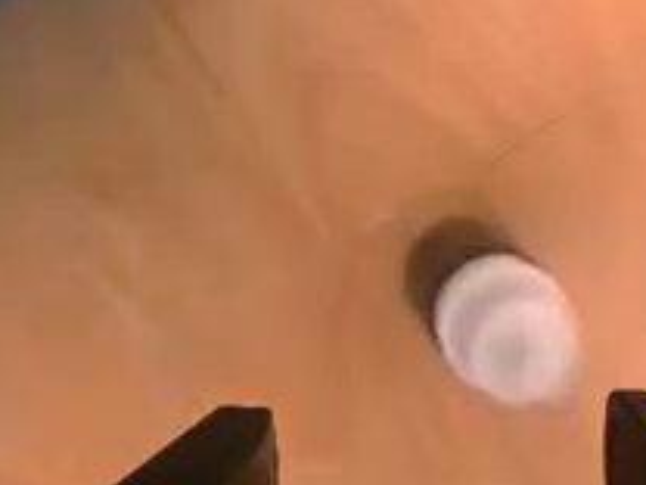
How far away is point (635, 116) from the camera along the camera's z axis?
158 millimetres

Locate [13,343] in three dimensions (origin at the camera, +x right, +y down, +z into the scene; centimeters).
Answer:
(-5.0, 1.6, 16.2)

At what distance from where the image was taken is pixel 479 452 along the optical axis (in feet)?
0.555

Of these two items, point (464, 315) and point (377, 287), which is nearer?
point (464, 315)

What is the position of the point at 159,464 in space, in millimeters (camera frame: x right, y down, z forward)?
(-14, 19, 84)

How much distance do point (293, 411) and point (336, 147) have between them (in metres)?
0.044

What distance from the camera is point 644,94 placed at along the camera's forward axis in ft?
0.517

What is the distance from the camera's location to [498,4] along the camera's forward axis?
0.154m

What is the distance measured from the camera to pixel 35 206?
0.517 feet

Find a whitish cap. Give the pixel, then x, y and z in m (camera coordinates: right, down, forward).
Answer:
(489, 315), at (0.021, 0.009, 0.128)

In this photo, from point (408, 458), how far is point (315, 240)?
0.041 metres

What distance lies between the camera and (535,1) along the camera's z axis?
6.06 inches

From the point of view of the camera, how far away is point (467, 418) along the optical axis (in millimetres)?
168

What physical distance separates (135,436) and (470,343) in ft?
0.214

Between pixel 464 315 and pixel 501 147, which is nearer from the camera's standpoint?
pixel 464 315

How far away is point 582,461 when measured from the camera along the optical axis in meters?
0.170

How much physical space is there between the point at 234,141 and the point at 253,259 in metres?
0.019
